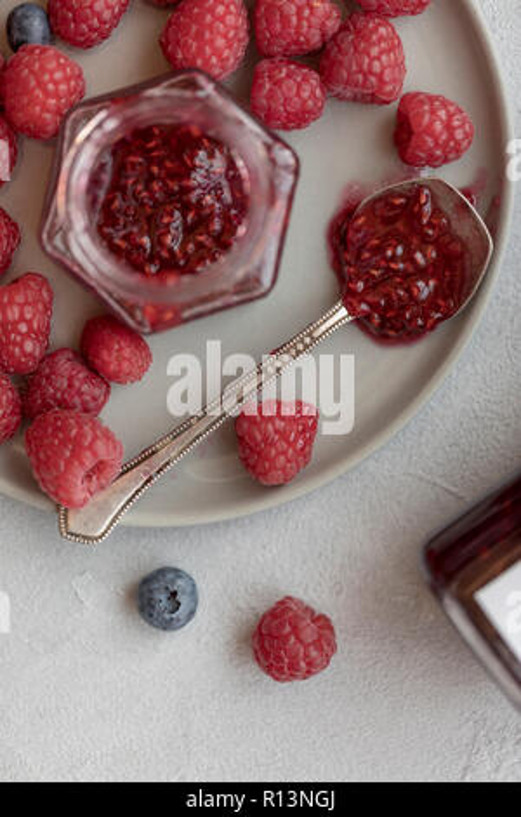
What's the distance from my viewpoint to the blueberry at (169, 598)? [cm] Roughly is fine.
Approximately 34 cm

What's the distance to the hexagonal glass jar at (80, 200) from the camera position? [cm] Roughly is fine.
Approximately 32 cm

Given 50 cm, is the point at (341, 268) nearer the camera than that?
Yes

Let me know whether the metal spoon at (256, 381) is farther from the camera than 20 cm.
Yes

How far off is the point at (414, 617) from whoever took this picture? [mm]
Approximately 347 mm

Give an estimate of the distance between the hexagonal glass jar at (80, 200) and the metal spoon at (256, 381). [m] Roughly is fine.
Approximately 0.06 m

